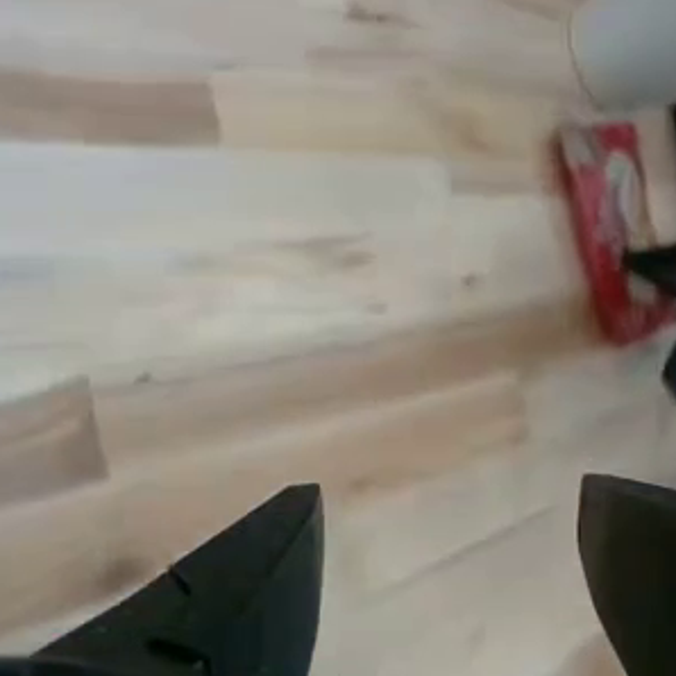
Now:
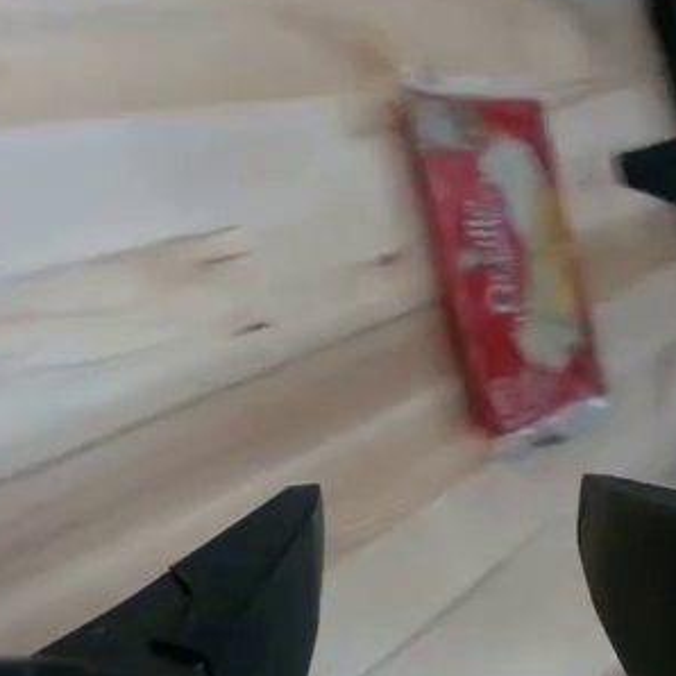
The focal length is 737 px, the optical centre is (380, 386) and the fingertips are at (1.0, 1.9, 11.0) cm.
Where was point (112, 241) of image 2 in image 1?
[304, 230]
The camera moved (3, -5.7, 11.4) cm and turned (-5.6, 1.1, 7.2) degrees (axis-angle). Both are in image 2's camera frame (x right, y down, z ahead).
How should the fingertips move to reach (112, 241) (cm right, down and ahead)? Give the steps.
Same point in image 1: (304, 230)
Lens distortion: small
With the camera's turn undone = (304, 230) rotated by (5.6, -1.1, -7.2) degrees = (263, 165)
Parallax in x = 263 − 112 = 151 px
Pixels from centre = 263 − 380 = -117 px
Depth = (focal length × move right − pixels from centre × move ahead) / parallax = (737 × 3 − (-117) × 11.4) / 151 = (2211 − (-1333.8)) / 151 = 3544.8 / 151 = 23.5 cm
Right of the camera = (x − centre x) × depth / focal length = (112 − 380) × 23.5 / 737 = -8.5 cm
Down from the camera = (y − centre y) × depth / focal length = (241 − 386) × 23.5 / 737 = -4.6 cm
Offset = (right, down, depth) − fingertips = (-8.5, -4.6, 23.5) − (1.0, 1.9, 11.0) = (-9.5, -6.5, 12.5) cm
Between the fingers? no
